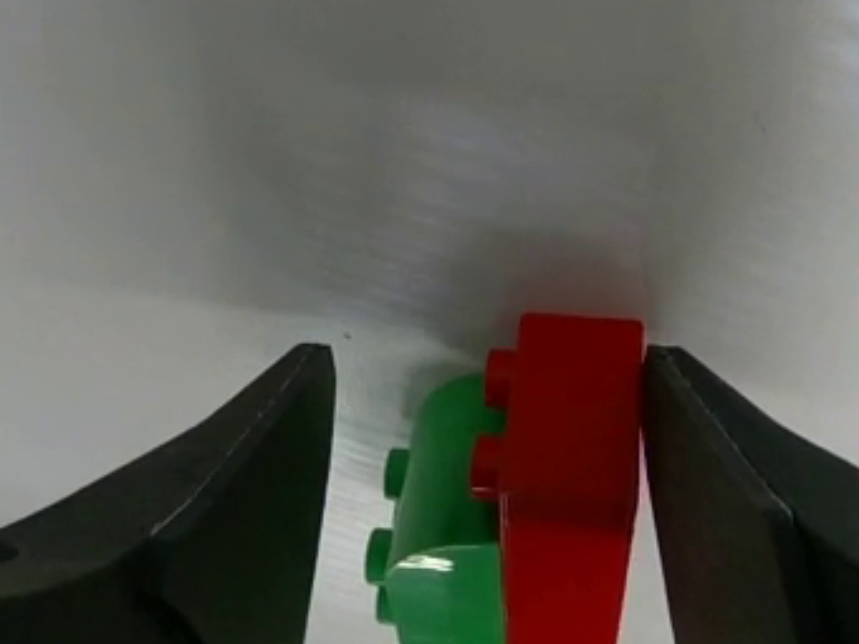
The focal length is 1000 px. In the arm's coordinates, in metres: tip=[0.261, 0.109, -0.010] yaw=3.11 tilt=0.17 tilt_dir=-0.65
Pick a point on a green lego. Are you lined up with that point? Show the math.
Green lego: pixel (430, 564)
Going straight down, the gripper lands at: (484, 360)
Gap right in the picture ≈ -0.005 m
Gap up in the picture ≈ -0.023 m
Picture right, in the arm's axes = (cos(yaw), sin(yaw)) = (cos(3.11), sin(3.11)) = (-1.000, 0.032)
Picture up, in the arm's axes = (-sin(yaw), cos(yaw)) = (-0.032, -1.000)
Move = gap right · picture right + gap up · picture up = -0.005 · (-1.000, 0.032) + (-0.023) · (-0.032, -1.000) = (0.006, 0.023) m
Target = tip + move = (0.261, 0.109) + (0.006, 0.023) = (0.267, 0.132) m
Distance to move = √(0.006² + 0.023²) = 0.024 m
Lined up (within 0.02 m)? 0.024 ≥ 0.02, so no
